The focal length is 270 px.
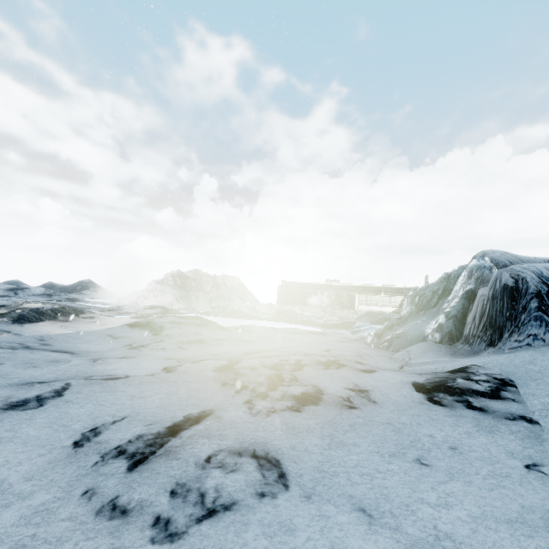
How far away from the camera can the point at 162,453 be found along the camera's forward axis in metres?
2.86

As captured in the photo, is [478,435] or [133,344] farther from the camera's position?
[133,344]

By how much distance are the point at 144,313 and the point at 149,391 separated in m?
20.8

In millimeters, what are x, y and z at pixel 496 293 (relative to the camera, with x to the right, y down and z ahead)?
(6690, 582, 8281)

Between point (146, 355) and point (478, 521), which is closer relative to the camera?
point (478, 521)

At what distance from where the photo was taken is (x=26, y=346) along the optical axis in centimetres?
764

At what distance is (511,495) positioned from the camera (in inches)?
101

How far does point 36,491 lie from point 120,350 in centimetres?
653

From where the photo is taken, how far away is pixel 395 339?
39.3ft

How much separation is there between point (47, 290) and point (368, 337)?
49134 mm

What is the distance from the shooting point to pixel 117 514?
211 centimetres

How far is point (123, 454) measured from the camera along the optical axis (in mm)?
2869

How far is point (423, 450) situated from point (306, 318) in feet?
97.0

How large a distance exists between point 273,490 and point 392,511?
1013 mm

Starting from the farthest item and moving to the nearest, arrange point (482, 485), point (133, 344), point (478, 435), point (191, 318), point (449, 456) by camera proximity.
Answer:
1. point (191, 318)
2. point (133, 344)
3. point (478, 435)
4. point (449, 456)
5. point (482, 485)

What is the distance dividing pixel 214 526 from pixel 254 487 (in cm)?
48

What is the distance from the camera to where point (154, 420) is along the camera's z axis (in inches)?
144

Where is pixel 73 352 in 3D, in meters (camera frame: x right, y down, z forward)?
(-5.46, 2.13, 7.45)

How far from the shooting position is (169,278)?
3441 cm

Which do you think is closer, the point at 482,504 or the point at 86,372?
the point at 482,504

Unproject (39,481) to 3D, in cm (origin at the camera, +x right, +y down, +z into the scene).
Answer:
(-212, 187, 247)

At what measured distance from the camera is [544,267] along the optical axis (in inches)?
316

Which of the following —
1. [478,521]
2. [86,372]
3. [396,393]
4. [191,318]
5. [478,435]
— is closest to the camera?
[478,521]
